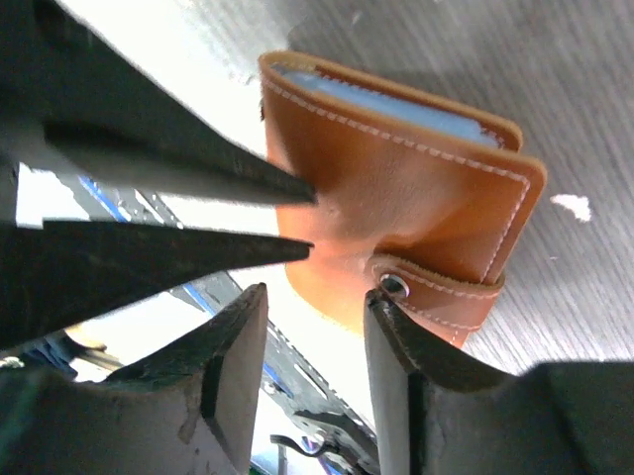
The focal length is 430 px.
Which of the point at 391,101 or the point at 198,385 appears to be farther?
the point at 391,101

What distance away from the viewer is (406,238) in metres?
0.120

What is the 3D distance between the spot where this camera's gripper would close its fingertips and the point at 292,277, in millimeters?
24

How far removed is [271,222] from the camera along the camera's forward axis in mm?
191

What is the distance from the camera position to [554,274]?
0.404 ft

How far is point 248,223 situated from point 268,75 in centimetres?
9.8

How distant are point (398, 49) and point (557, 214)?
5.8 centimetres

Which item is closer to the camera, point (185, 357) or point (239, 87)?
point (185, 357)

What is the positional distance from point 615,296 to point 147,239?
12.1 centimetres

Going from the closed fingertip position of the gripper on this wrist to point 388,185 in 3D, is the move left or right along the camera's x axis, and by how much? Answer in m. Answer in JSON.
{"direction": "right", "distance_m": 0.019}

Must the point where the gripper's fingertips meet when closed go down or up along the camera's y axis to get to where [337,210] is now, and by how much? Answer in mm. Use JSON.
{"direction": "up", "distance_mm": 28}

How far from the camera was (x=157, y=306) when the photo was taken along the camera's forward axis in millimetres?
373

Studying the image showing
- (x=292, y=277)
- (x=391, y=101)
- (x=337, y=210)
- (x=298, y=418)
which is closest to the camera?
(x=391, y=101)

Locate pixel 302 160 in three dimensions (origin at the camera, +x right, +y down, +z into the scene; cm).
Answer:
(-0.4, -2.2, 12.2)

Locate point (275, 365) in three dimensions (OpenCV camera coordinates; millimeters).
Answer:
(-30, 94, 315)

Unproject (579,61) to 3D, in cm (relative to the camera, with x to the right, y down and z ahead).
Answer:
(5.2, -3.5, 8.5)

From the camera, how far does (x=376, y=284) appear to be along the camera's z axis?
0.451ft

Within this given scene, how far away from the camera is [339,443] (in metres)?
0.340

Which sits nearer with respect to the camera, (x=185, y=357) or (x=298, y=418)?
(x=185, y=357)

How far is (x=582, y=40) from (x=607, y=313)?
0.080 metres

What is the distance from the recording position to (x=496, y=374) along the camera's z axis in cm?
7.7

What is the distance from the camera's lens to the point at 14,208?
110 millimetres

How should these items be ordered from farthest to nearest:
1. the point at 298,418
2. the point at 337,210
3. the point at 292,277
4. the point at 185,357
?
1. the point at 298,418
2. the point at 292,277
3. the point at 337,210
4. the point at 185,357

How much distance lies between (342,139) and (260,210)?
8.6 cm

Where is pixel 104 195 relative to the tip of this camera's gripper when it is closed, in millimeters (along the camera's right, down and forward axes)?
(-133, -46, 122)

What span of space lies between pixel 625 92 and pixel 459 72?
0.034 meters

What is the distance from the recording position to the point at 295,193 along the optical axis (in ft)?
0.394
